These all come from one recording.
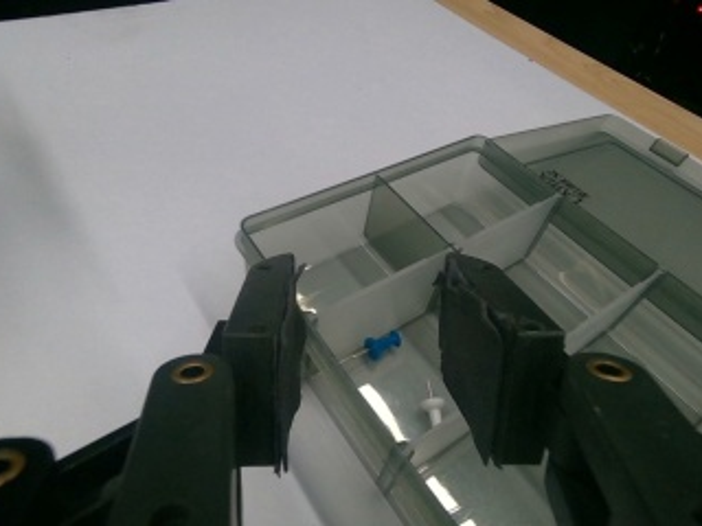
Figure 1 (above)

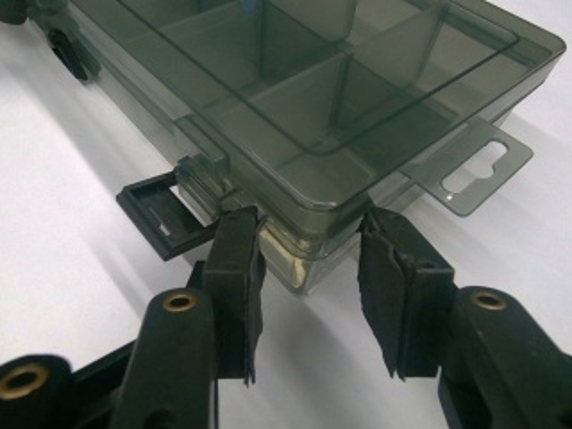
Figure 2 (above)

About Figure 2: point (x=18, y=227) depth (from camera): 135 millimeters
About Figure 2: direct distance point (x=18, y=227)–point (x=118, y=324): 55 millimeters
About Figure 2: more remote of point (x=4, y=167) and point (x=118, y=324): Point (x=4, y=167)
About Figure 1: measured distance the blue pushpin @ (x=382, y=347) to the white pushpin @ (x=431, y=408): 29 millimeters
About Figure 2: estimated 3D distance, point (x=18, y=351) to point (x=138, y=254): 44 millimeters
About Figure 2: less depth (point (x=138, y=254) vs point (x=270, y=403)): Point (x=270, y=403)
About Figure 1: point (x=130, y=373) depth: 175 millimeters
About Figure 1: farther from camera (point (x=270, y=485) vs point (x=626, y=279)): Point (x=626, y=279)
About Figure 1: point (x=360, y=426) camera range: 140 millimeters
